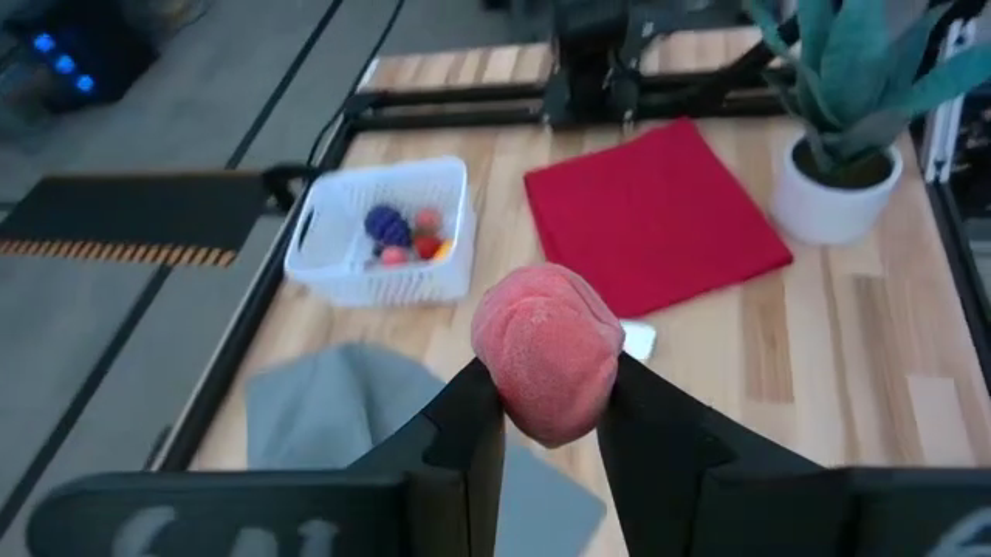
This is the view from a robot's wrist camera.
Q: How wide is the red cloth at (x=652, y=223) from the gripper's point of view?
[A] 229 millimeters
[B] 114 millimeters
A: A
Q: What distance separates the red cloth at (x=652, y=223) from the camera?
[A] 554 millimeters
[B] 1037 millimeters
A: A
